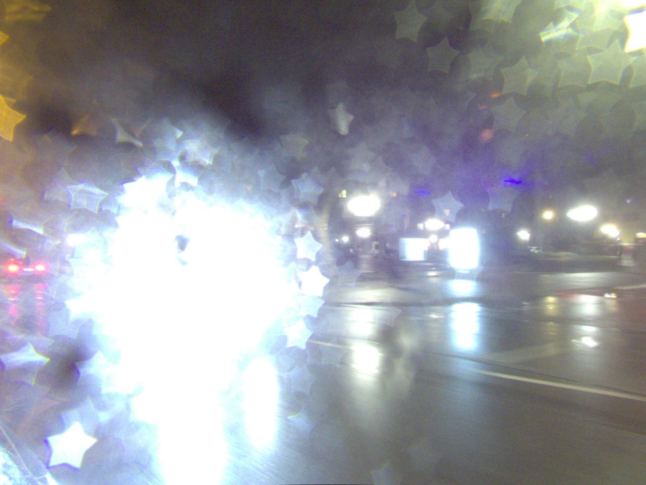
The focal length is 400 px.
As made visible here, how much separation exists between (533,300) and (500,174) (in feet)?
166

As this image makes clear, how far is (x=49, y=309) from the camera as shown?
1238cm

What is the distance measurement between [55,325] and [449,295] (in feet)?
36.9

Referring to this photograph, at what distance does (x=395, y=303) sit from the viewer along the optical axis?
471 inches

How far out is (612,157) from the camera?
46.0 meters

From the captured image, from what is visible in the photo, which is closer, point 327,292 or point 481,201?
point 327,292

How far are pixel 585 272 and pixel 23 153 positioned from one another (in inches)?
1541

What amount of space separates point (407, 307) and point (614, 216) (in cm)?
7199

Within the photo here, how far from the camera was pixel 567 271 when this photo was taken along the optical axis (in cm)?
2263

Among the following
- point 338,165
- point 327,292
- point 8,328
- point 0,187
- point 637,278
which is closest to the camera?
point 8,328

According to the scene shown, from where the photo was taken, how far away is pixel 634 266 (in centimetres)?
2185

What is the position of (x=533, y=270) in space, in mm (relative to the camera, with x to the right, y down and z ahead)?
(12978, 1708, 24560)

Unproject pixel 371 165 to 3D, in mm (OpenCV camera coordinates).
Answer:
(3435, -5231, 28207)

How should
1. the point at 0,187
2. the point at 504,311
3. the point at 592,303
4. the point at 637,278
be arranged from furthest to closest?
1. the point at 0,187
2. the point at 637,278
3. the point at 592,303
4. the point at 504,311

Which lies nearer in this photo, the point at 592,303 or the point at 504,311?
the point at 504,311

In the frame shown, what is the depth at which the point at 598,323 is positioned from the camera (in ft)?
26.4

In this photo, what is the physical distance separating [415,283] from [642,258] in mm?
13884

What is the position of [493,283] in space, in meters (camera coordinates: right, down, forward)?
(7.25, 1.70, 16.97)

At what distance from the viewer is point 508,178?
57247 mm

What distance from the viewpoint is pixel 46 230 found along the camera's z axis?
2791 inches

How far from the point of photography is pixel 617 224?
66.0 meters

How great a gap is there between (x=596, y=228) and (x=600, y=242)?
1660 millimetres

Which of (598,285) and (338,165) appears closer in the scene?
(598,285)
